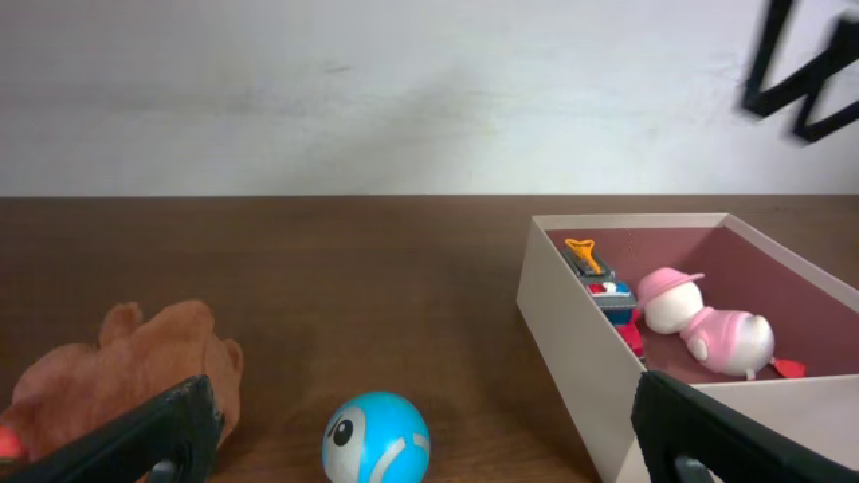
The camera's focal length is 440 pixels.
If the blue ball and the brown plush were both pushed rightward across the camera's view, which of the blue ball or the brown plush would be in the lead?
the blue ball
If the blue ball were nudged slightly to the right in the image, would the gap between it and the brown plush in the photo shrink?
no
